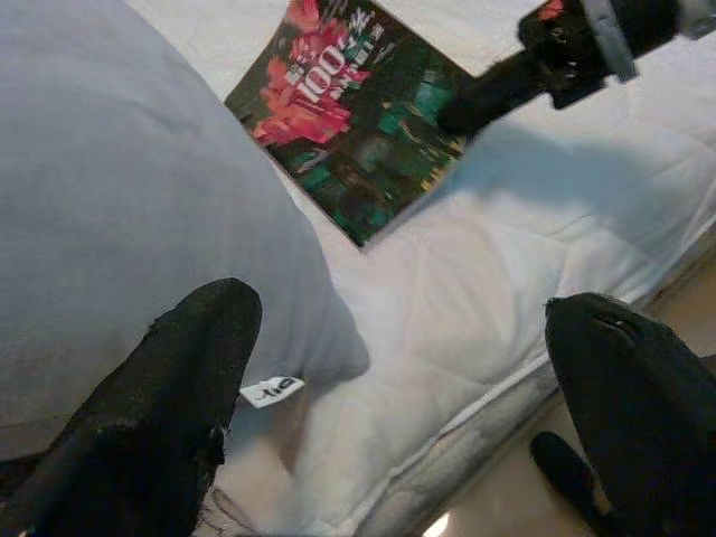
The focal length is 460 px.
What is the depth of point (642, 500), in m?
0.069
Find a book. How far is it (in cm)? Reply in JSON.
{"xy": [344, 94], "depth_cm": 36.7}
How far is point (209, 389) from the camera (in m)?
0.076
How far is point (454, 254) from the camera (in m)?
0.331
